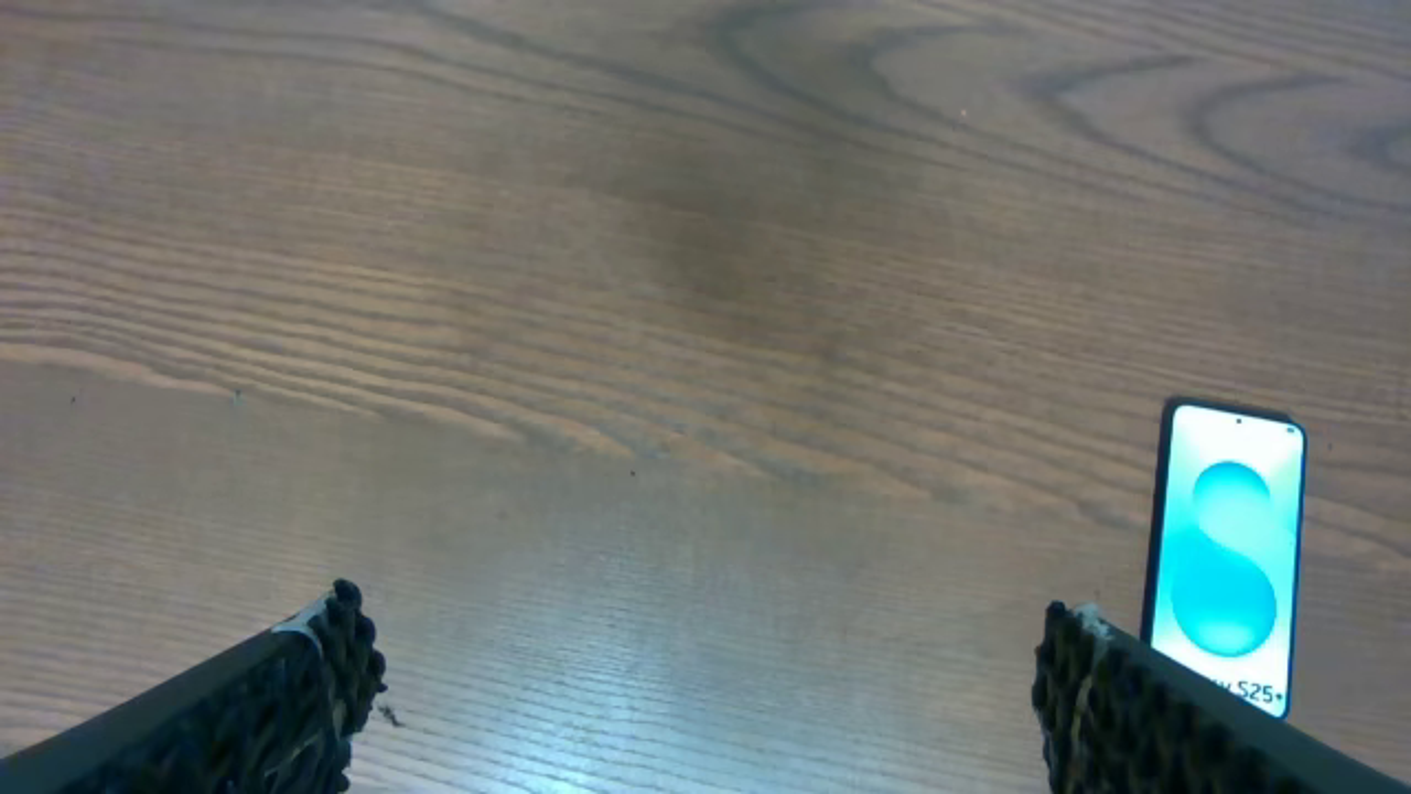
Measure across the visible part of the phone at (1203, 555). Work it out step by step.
True size ≈ 7.7 cm
Opposite edges: (1149, 552), (1296, 561)
Apparent size = √((1296 − 1149)² + (561 − 552)²) = 147 px
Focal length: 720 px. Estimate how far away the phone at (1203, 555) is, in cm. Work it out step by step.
Depth = focal length × true size ÷ apparent size = 720 × 7.7 ÷ 147 = 37.7 cm
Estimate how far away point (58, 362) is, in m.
0.381
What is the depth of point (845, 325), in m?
0.397
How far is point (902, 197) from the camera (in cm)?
40.9
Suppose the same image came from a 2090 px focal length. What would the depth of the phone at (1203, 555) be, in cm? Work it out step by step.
Depth = focal length × true size ÷ apparent size = 2090 × 7.7 ÷ 147 = 109.5 cm
